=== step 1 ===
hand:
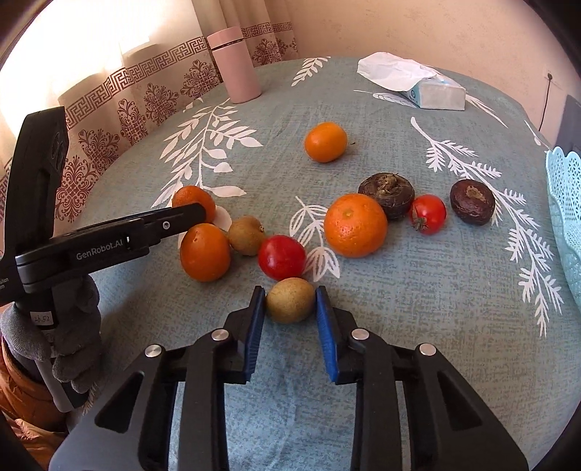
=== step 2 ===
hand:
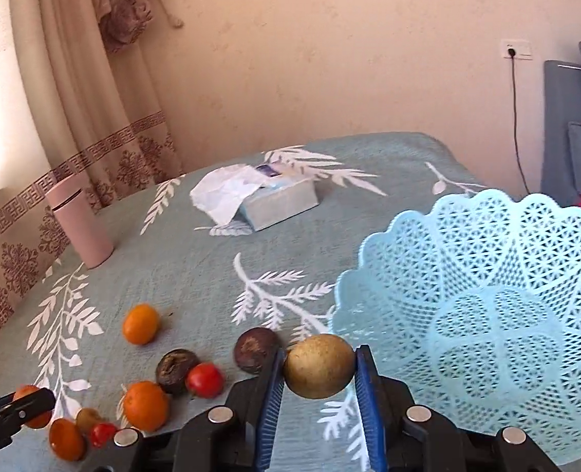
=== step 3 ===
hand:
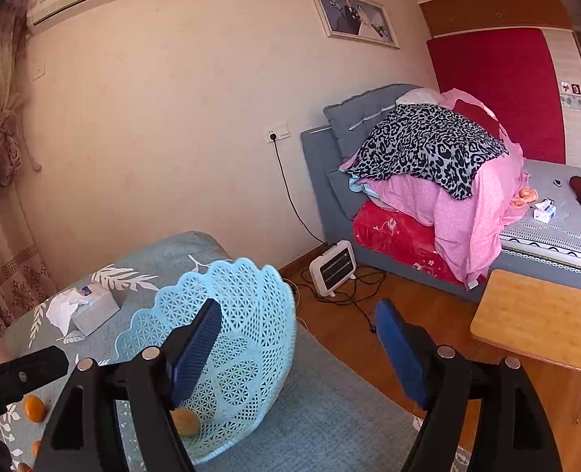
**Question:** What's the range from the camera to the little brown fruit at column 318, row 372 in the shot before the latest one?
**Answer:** About 10.5 cm.

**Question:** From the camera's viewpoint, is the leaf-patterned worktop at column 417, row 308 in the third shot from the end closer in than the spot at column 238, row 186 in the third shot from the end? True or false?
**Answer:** True

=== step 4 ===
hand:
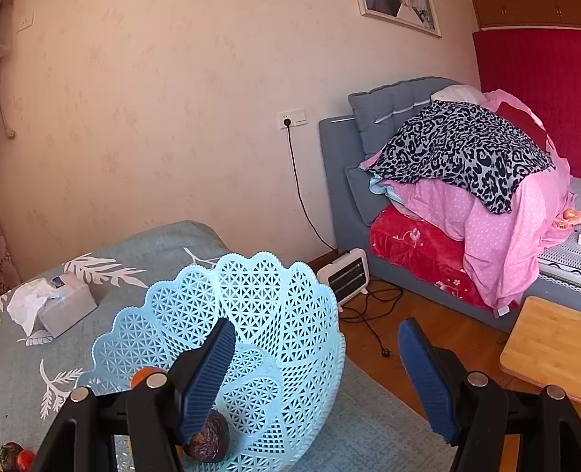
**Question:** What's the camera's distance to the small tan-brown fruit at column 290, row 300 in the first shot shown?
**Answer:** About 11.1 cm.

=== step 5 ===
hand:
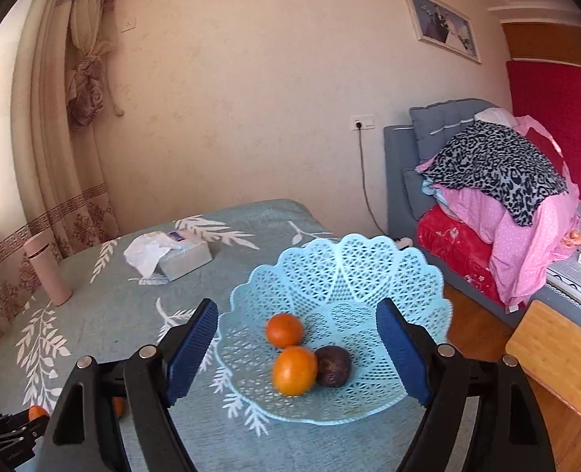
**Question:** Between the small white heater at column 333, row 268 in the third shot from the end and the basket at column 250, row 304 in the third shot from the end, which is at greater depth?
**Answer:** It would be the small white heater.

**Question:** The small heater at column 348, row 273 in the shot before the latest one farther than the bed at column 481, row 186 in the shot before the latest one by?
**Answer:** Approximately 49.0 cm.

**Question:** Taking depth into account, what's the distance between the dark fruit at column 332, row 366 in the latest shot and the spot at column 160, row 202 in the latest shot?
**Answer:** Close to 127.3 cm.

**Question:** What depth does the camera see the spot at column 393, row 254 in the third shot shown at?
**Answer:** 128.6 cm.

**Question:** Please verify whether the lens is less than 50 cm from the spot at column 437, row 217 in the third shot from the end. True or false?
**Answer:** False

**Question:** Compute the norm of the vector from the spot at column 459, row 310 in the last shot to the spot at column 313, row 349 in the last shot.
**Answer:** Just about 121.1 cm.

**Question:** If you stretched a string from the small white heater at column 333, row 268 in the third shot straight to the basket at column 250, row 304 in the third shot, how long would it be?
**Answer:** Looks like 116.5 cm.

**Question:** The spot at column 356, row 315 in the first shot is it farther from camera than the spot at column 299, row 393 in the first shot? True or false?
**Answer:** True

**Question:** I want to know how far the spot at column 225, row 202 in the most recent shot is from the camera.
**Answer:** Estimated at 129.9 cm.

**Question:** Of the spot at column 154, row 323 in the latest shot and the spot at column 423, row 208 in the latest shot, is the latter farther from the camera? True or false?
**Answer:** True

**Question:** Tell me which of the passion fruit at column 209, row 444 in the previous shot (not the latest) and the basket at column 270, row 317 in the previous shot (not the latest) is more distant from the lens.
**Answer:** the basket

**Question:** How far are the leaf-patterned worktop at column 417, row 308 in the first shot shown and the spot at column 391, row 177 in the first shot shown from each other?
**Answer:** Close to 8.8 cm.

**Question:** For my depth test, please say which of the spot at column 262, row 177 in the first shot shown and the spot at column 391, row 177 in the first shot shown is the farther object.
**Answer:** The spot at column 262, row 177 in the first shot shown is farther.

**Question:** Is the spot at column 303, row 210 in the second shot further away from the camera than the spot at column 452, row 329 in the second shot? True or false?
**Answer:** True

